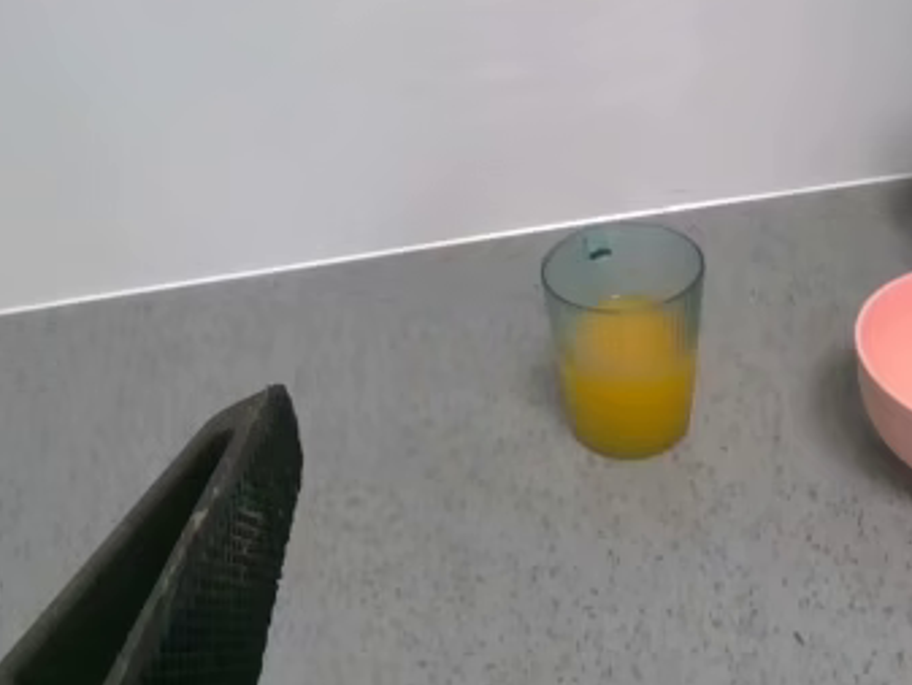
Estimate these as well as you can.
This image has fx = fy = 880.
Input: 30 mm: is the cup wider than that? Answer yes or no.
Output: yes
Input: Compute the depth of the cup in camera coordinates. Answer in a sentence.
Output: In this image, the depth of the cup is roughly 436 mm.
